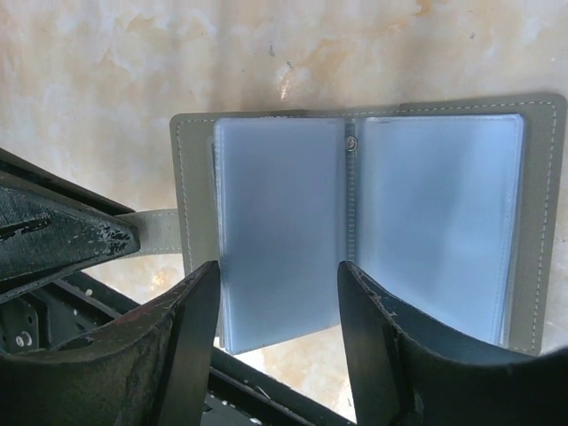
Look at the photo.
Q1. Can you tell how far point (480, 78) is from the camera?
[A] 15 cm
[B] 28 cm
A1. [A]

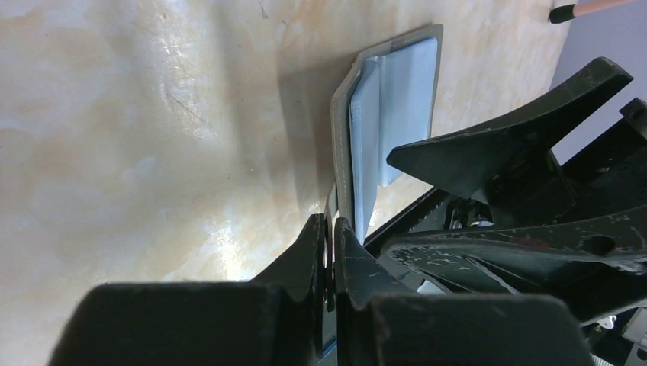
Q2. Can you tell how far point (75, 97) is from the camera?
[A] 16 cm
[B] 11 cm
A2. [B]

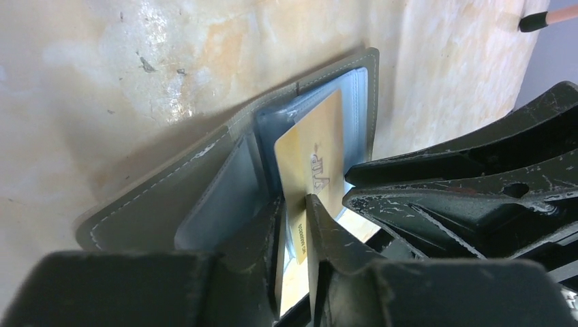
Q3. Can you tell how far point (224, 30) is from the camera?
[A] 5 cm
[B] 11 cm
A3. [B]

